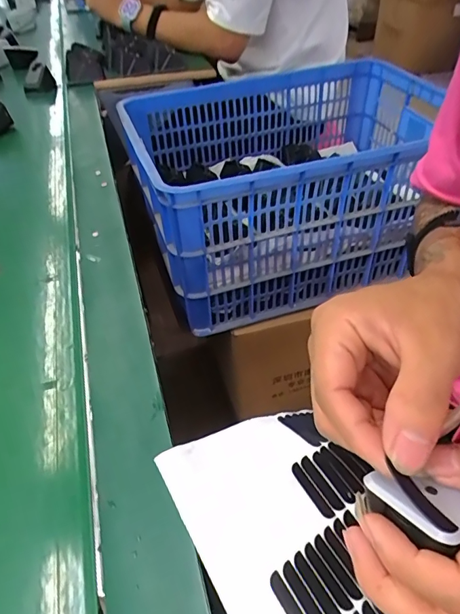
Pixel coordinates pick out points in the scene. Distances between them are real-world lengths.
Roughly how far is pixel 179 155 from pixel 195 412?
0.585 metres

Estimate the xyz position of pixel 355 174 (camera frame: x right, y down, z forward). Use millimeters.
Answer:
(191, -203, 672)

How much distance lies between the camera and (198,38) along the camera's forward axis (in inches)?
33.37

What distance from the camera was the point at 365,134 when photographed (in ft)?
3.269

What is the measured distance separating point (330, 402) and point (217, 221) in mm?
483

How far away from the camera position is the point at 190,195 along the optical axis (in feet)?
1.966

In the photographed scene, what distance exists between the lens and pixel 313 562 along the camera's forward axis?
0.804 feet

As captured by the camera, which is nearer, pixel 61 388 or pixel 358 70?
pixel 61 388

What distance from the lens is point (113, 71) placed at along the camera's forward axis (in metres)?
0.838

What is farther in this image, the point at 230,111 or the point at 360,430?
the point at 230,111

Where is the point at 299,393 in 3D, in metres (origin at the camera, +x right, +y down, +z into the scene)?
(0.157, 0.195, 0.989)

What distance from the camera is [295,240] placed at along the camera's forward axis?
0.729 m

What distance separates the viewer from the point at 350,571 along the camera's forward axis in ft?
0.818

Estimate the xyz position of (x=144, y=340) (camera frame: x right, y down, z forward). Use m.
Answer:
(-0.071, 0.028, 0.366)

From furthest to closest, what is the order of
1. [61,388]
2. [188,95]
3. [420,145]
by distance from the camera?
[188,95] > [420,145] > [61,388]

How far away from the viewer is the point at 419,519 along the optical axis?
0.572 feet

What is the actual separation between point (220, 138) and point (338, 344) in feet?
2.686

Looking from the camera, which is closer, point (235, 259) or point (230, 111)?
point (235, 259)

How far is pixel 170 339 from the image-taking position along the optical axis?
1.353 m

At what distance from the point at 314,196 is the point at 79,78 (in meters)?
0.495

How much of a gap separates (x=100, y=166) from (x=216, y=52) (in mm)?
474

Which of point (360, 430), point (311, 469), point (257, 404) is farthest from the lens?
point (257, 404)

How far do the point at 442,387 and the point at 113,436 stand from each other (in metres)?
0.212
